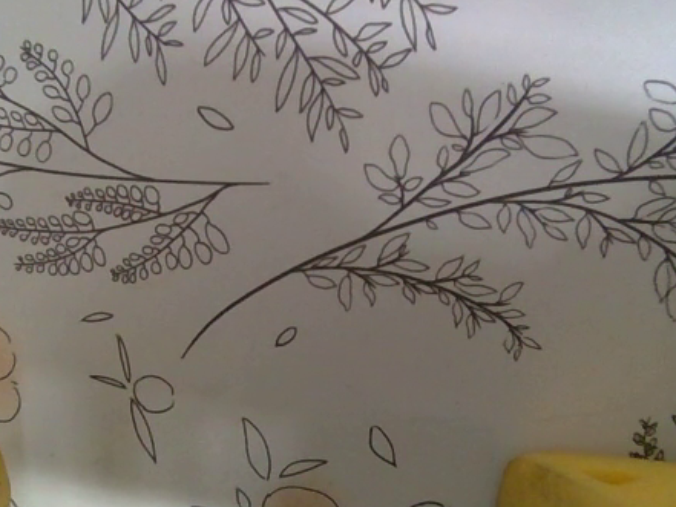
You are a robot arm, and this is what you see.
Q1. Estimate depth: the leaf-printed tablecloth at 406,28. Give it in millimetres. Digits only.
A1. 82

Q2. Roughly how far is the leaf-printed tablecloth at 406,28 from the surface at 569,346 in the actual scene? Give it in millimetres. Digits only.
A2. 50

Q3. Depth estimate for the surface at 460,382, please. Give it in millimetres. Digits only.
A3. 89

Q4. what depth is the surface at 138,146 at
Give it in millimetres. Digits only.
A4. 87

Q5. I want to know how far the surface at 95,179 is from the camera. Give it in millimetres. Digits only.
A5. 88

